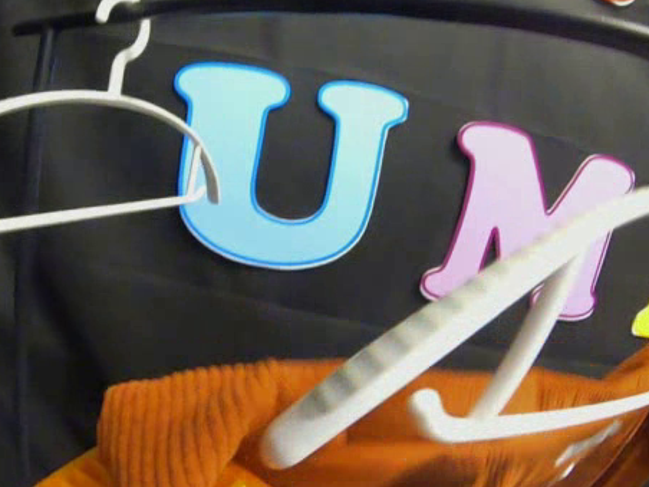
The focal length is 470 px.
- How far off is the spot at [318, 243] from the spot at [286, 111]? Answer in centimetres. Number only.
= 22.0
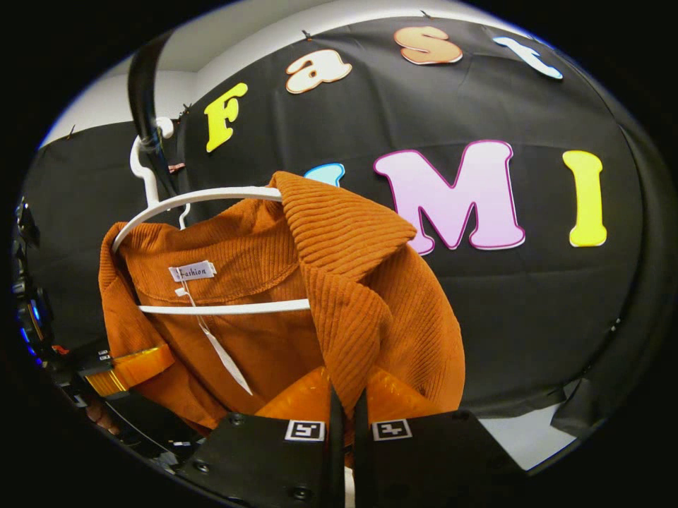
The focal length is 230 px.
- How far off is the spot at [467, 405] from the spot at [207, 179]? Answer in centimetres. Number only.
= 152.4
